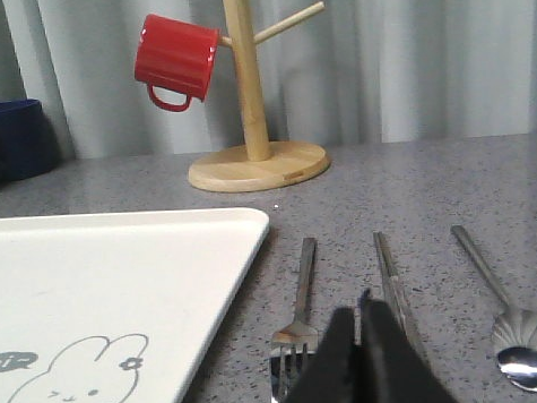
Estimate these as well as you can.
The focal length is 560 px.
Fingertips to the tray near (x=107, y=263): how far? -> 34.0 cm
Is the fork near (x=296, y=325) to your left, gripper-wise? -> yes
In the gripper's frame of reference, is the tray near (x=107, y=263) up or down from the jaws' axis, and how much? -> down: 11.9 cm
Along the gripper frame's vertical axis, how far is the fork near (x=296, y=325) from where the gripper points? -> down: 9.5 cm
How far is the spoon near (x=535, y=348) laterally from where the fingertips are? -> right: 8.7 cm
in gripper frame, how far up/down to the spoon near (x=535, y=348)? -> down: 9.8 cm
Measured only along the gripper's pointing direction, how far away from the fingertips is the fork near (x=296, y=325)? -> 14.9 cm
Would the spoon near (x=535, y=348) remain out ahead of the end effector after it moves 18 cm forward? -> no
